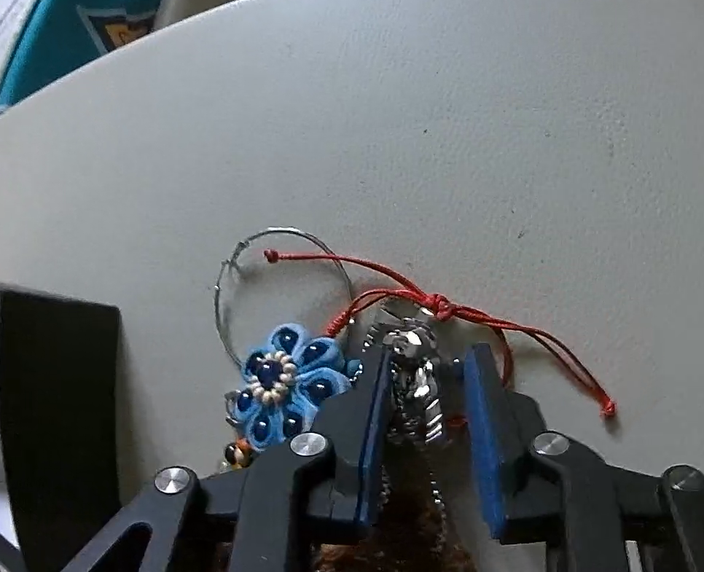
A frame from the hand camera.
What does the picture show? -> A black gripper with blue pads reaches toward a small pile of jewelry, including a blue flower, a red cord and a silvery hoop, on a pale surface.
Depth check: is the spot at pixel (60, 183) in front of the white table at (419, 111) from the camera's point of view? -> No.
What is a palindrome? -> A palindrome is a word or phrase that reads the same forwards and backwards.
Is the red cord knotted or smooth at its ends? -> Knotted
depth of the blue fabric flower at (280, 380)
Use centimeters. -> 12.3 cm.
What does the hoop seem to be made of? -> Thin silvery metal
